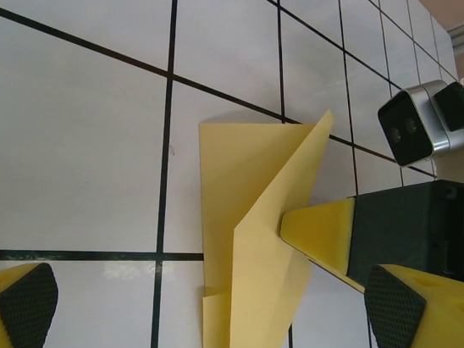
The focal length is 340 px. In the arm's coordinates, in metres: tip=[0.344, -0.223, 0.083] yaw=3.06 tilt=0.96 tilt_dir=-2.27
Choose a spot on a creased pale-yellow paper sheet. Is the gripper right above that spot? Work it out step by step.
Creased pale-yellow paper sheet: at (259, 168)
Where the gripper would land: (103, 269)
Gap right in the image ≈ 0.097 m
Gap up in the image ≈ 0.059 m
Image right, in the arm's axes = (cos(yaw), sin(yaw)) = (cos(3.06), sin(3.06)) = (-0.997, 0.082)
Image up, in the arm's axes = (-sin(yaw), cos(yaw)) = (-0.082, -0.997)
Move = gap right · image right + gap up · image up = 0.097 · (-0.997, 0.082) + 0.059 · (-0.082, -0.997) = (-0.102, -0.051) m
Target = tip + move = (0.344, -0.223) + (-0.102, -0.051) = (0.242, -0.274) m
Distance to move = √((-0.102)² + (-0.051)²) = 0.114 m
Lined up (within 0.02 m)? 0.114 ≥ 0.02, so no
